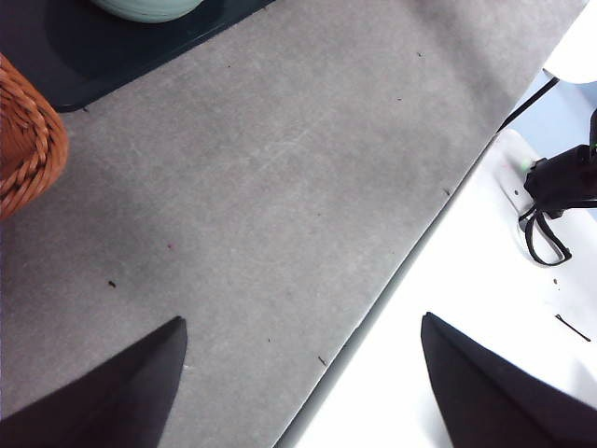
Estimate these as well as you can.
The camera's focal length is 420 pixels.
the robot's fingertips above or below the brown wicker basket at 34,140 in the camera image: below
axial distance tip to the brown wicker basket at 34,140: 11.6 cm
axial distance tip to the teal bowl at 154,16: 23.5 cm
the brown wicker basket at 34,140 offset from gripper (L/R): left 14.1 cm
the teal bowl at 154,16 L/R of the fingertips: left
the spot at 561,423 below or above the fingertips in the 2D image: below
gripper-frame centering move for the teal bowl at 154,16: left 11.0 cm / up 10.4 cm
